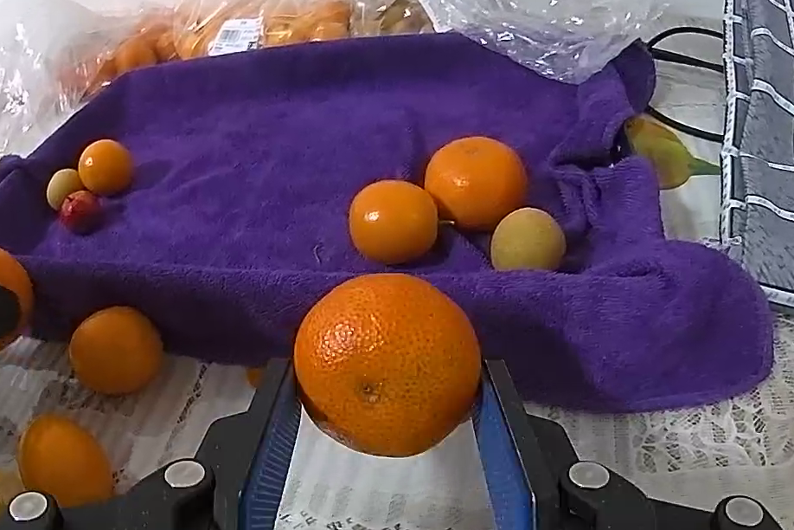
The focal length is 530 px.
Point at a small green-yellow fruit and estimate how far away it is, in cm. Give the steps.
Position in the image: (528, 240)
Edge pixels: (491, 239), (564, 238)
Apparent size = sqrt((564 - 491)^2 + (239 - 238)^2) = 73 px
Real size: about 2.5 cm
Depth = focal length * real size / apparent size = 530 * 2.5 / 73 = 18.2 cm
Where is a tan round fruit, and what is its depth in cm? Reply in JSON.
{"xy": [66, 182], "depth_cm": 27.1}
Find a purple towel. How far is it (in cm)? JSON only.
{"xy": [253, 151], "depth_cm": 29.2}
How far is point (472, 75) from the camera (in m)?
0.300
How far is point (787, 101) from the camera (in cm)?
20.6
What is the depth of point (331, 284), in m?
0.155
